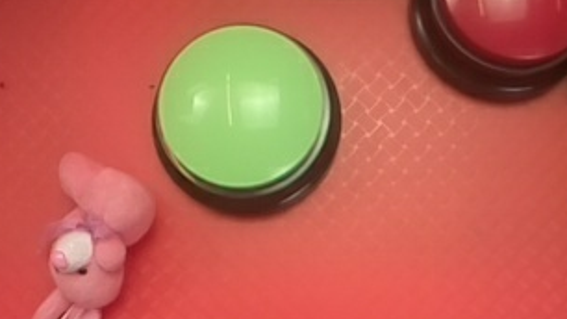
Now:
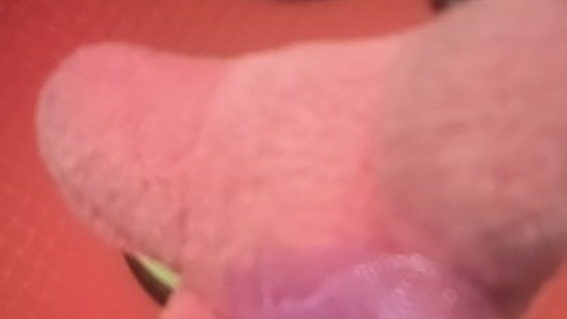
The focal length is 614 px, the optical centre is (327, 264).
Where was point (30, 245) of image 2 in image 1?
[88, 116]
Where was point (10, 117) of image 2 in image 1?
[91, 21]
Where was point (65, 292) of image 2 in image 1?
[106, 154]
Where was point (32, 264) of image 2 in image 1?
[86, 129]
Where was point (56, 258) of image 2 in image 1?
[104, 129]
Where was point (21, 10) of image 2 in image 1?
out of view
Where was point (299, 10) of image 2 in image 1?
out of view
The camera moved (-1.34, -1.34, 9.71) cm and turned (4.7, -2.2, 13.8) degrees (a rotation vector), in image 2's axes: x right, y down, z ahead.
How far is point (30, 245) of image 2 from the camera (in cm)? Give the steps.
In image 1: (88, 116)
Lens distortion: small
Corrected for the turn = (88, 116) rotated by (-4.7, 2.2, -13.8) degrees = (96, 226)
Disparity in x = 96 - 30 = 66 px
Pixels from centre = 96 - 327 = -231 px
Depth = (focal length · move right - pixels from centre · move ahead) / disparity = (614 · (-1.34) - (-231) · 9.71) / 66 = (-822.76 - (-2243.01)) / 66 = 1420.25 / 66 = 21.5 cm
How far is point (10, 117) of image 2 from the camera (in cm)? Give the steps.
In image 1: (91, 21)
Lens distortion: too large to triangulate
Depth ≈ 22.7 cm
